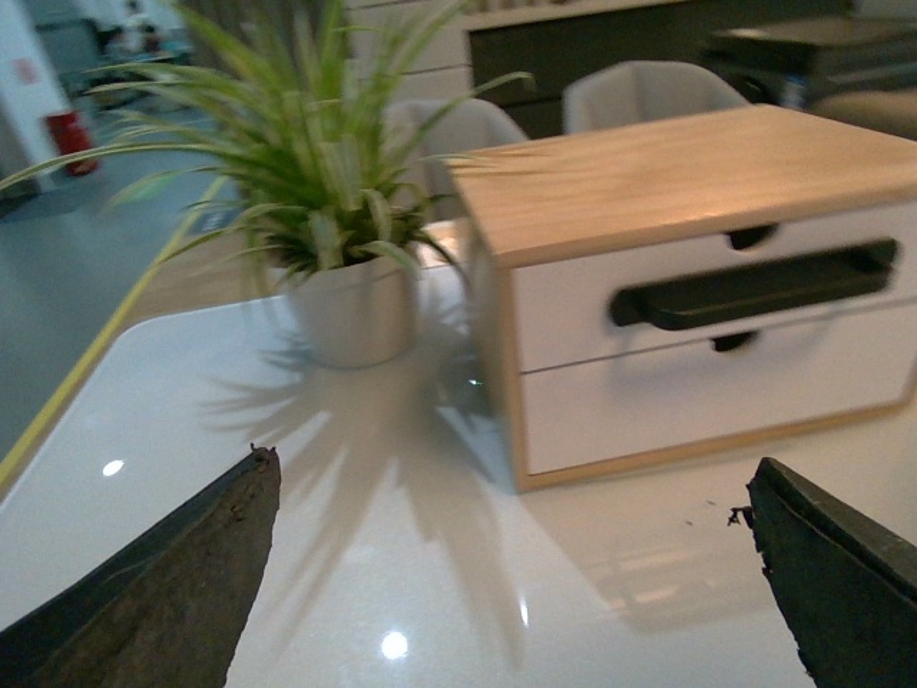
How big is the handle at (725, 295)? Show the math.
Actual size ≈ 18.9 cm
Edge pixels: (611, 317), (891, 264)
Size in pixels = √((891 − 611)² + (317 − 264)²) = 285 px
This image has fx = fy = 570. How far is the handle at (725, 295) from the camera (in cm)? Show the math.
Distance from the camera = focal length × actual size / size in pixels = 570 × 18.9 / 285 = 37.8 cm
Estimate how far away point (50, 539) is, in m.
0.487
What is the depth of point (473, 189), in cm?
46.5
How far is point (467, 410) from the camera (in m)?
0.564
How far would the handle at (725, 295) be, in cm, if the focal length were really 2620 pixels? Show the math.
Distance from the camera = focal length × actual size / size in pixels = 2620 × 18.9 / 285 = 173.7 cm
